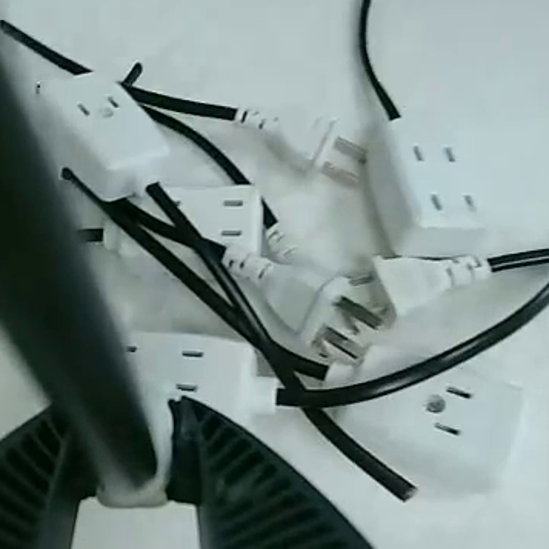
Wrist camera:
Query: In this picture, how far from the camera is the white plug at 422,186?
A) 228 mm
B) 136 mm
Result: A
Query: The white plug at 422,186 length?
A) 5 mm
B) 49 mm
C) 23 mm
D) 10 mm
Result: B
